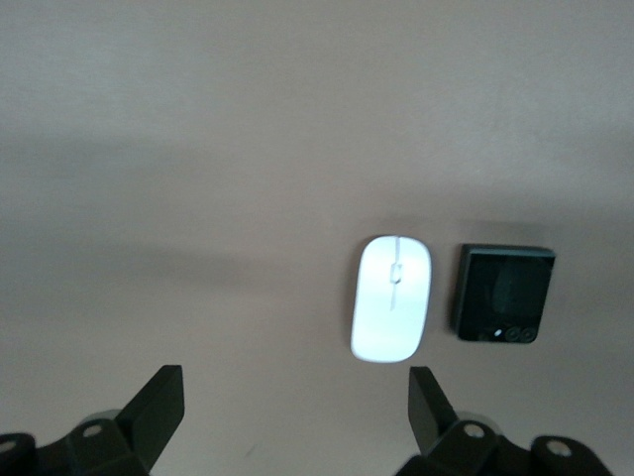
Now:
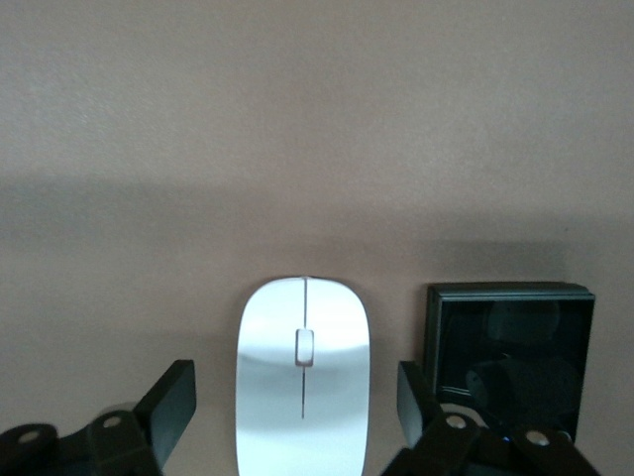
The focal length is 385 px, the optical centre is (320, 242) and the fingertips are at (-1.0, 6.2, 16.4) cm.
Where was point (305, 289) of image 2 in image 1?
[397, 240]
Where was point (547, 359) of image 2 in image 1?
[525, 290]
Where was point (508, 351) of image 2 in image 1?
[503, 285]
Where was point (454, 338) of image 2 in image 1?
[474, 276]
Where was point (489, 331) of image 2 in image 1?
[494, 274]
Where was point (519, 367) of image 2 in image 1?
[508, 295]
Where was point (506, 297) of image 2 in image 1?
[506, 252]
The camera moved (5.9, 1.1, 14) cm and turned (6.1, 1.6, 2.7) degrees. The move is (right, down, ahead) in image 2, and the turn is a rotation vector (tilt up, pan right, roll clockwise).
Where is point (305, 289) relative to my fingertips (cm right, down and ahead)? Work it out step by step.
Same point in image 1: (397, 240)
Lens distortion: small
Corrected for the turn = (397, 240) rotated by (-6.1, -1.6, -2.7) degrees = (387, 278)
Parallax in x = 387 - 305 = 82 px
Pixels from centre = 387 - 320 = 67 px
Depth = (focal length * move right - pixels from centre * move ahead) / parallax = (385 * 5.9 - 67 * 14) / 82 = (2271.5 - 938) / 82 = 1333.5 / 82 = 16.3 cm
Right of the camera = (x - centre x) * depth / focal length = (305 - 320) * 16.3 / 385 = -0.6 cm
Down from the camera = (y - centre y) * depth / focal length = (289 - 242) * 16.3 / 385 = 2.0 cm
Offset = (right, down, depth) - fingertips = (-0.6, 2.0, 16.3) - (-1.0, 6.2, 16.4) = (0.4, -4.2, -0.1) cm
Between the fingers? no
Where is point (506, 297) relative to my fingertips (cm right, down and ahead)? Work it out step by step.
Same point in image 1: (506, 252)
Lens distortion: small, but the point shifts too little to triangulate reliably
Depth ≈ 17.1 cm
Right of the camera = (x - centre x) * depth / focal length = (506 - 320) * 17.1 / 385 = 8.3 cm
Down from the camera = (y - centre y) * depth / focal length = (297 - 242) * 17.1 / 385 = 2.4 cm
Offset = (right, down, depth) - fingertips = (8.3, 2.4, 17.1) - (-1.0, 6.2, 16.4) = (9.3, -3.8, 0.7) cm
Between the fingers? no
